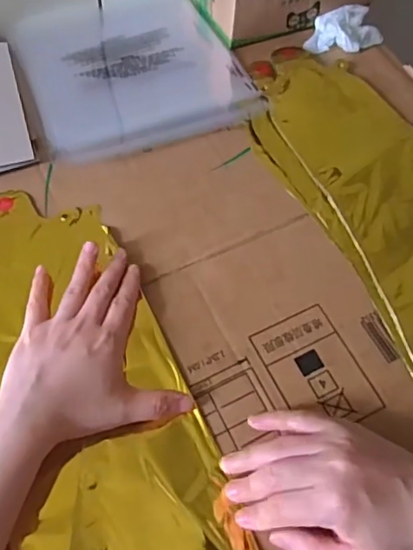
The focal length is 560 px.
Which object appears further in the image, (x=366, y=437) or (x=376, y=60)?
(x=376, y=60)

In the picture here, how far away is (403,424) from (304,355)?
0.275ft

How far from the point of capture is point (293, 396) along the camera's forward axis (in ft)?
1.383

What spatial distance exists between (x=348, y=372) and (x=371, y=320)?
4.9 cm

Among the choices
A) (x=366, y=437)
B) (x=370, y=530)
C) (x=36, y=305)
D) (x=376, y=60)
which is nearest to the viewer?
(x=370, y=530)

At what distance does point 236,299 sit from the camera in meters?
0.453

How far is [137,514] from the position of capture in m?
0.377

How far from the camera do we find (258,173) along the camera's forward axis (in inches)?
20.16

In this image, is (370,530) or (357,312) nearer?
(370,530)

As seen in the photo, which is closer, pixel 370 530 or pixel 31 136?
pixel 370 530

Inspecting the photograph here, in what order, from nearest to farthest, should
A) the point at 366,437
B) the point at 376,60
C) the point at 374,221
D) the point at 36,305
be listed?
1. the point at 366,437
2. the point at 36,305
3. the point at 374,221
4. the point at 376,60

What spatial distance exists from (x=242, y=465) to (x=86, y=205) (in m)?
0.248

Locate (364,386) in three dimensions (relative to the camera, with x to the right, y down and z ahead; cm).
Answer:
(11.7, 8.1, 43.0)

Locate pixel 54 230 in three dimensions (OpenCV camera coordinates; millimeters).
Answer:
(-130, -39, 469)

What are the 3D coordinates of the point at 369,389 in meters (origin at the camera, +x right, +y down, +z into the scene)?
(0.120, 0.083, 0.429)

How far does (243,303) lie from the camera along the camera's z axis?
0.452 metres

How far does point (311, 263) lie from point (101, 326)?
0.184 meters

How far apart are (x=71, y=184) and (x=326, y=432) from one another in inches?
11.64

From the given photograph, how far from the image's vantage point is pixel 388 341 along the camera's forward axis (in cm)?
44.6

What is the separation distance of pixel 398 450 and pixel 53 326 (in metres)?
0.251

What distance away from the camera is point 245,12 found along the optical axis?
1.812 feet

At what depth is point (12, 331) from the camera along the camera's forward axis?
425 millimetres

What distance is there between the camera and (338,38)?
596mm
